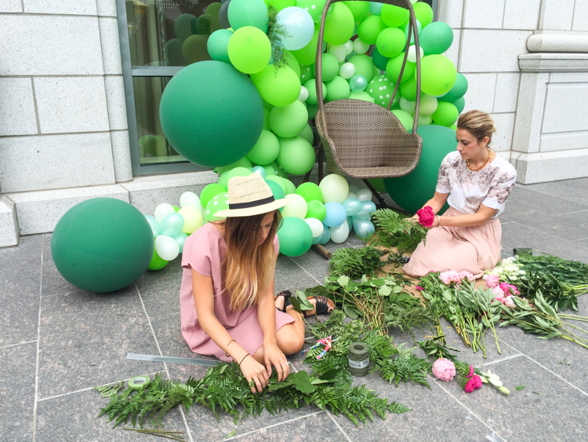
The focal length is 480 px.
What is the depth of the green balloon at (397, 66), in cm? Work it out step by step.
Edges: (402, 51), (402, 81)
Physical size ~ 28.6 cm
Apparent size = 81 - 51 = 30 px
Depth = focal length * physical size / apparent size = 480 * 28.6 / 30 = 457.6 cm
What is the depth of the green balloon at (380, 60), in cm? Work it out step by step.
Edges: (375, 46), (384, 71)
Physical size ~ 26.1 cm
Apparent size = sqrt((384 - 375)**2 + (71 - 46)**2) = 27 px
Depth = focal length * physical size / apparent size = 480 * 26.1 / 27 = 464.0 cm
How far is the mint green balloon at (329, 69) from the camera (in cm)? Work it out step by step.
Edges: (327, 52), (327, 81)
Physical size ~ 26.3 cm
Apparent size = 81 - 52 = 29 px
Depth = focal length * physical size / apparent size = 480 * 26.3 / 29 = 435.3 cm
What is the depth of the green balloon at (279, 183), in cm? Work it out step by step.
Edges: (267, 183), (286, 183)
Physical size ~ 15.5 cm
Apparent size = 286 - 267 = 19 px
Depth = focal length * physical size / apparent size = 480 * 15.5 / 19 = 391.6 cm
